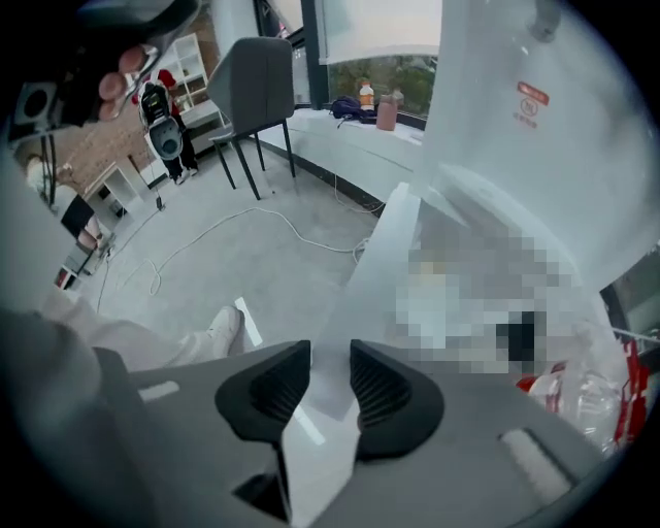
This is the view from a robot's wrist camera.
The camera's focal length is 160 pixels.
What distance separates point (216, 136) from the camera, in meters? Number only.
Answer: 0.589
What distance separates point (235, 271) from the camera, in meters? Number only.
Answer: 0.609
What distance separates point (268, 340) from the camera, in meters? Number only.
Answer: 0.460
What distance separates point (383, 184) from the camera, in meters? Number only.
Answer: 0.596
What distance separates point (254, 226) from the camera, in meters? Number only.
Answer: 0.755
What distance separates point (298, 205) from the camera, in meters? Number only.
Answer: 0.823
